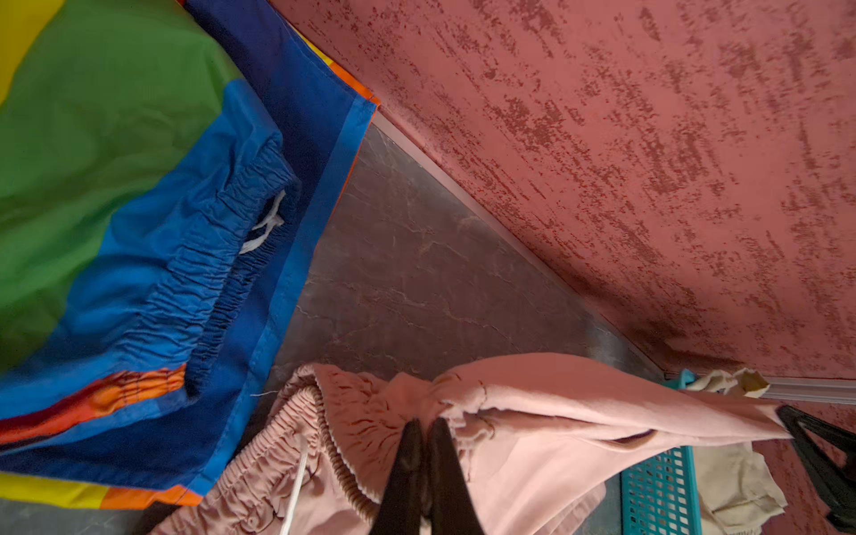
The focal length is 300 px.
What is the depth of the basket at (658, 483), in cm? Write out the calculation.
Actual size ≈ 10.7 cm
Opposite edges: (621, 492), (697, 490)
Apparent size = √((697 − 621)² + (492 − 490)²) = 76 px
Distance = focal length × actual size ÷ apparent size = 300 × 10.7 ÷ 76 = 42.2 cm
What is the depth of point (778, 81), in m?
0.225
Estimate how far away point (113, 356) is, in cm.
13.9
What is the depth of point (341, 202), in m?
0.291
